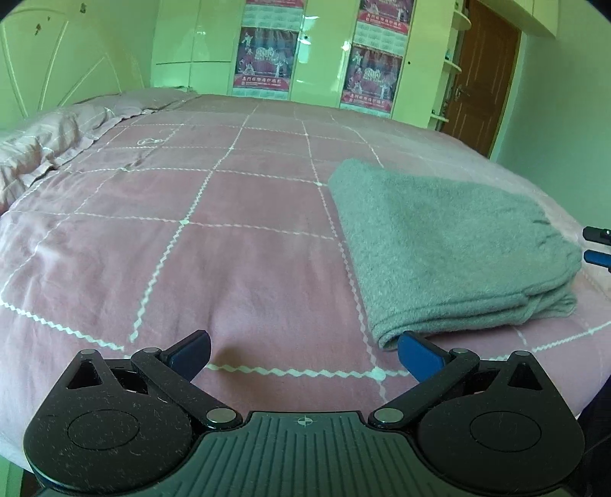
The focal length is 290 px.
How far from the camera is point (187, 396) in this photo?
0.223 feet

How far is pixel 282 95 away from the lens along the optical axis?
1715mm

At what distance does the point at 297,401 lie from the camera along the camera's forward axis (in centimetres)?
13.9

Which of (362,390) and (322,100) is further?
(322,100)

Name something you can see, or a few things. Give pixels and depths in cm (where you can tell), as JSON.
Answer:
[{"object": "brown door", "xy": [481, 77], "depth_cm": 196.2}, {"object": "rumpled pink pillow", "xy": [42, 149]}, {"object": "pink bedspread", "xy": [229, 237], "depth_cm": 25.0}, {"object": "grey pants", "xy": [451, 249]}]

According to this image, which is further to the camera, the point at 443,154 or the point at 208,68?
the point at 208,68

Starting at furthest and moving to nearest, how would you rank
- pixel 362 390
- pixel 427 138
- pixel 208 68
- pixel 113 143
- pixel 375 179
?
pixel 208 68 > pixel 427 138 > pixel 113 143 > pixel 375 179 > pixel 362 390

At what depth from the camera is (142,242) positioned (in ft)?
0.73

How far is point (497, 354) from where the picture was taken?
17.8cm

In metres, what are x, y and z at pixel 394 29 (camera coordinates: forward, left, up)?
(1.432, -0.624, 1.659)

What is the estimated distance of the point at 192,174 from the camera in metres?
0.36

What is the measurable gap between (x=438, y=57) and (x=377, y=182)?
2.17 meters

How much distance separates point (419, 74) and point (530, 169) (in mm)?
1520

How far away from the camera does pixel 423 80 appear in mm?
1693

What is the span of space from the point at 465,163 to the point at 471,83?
7.054 feet

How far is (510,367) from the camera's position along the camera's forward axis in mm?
73

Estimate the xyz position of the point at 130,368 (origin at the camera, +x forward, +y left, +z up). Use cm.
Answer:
(8.1, 6.0, -3.5)

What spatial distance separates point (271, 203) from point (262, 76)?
5.834 feet
